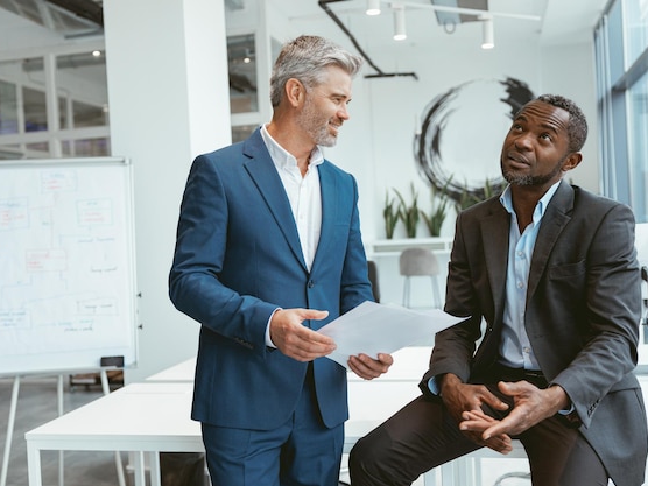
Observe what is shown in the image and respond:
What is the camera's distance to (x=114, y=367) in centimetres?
345

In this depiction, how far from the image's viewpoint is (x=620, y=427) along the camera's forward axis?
5.64 ft

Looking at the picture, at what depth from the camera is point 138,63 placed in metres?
4.10

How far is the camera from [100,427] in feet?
6.96

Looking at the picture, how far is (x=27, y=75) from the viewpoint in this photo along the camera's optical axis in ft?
22.3

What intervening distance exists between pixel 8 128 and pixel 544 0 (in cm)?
553

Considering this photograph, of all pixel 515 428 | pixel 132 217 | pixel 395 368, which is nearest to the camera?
pixel 515 428

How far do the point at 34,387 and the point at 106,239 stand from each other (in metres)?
3.46

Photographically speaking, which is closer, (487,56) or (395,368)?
(395,368)

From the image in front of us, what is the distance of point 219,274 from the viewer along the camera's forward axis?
5.50ft

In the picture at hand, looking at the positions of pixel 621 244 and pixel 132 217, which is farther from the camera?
pixel 132 217

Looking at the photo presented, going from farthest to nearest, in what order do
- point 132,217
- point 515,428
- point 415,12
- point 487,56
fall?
point 487,56, point 415,12, point 132,217, point 515,428

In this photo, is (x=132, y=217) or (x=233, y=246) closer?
(x=233, y=246)

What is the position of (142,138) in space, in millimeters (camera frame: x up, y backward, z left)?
(596, -4119, 1030)

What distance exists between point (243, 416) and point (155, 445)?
1.76 ft

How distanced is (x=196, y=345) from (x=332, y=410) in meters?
2.46

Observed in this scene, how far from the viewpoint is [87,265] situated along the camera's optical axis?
359 centimetres

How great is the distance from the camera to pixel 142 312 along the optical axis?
4.20 metres

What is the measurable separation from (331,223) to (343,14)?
6.49m

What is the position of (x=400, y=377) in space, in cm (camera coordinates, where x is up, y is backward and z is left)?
(-50, -271, -28)

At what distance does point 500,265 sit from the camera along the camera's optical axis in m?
1.90

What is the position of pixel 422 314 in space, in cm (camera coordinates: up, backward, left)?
(-14, -148, -20)

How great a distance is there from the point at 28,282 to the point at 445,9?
17.3 feet
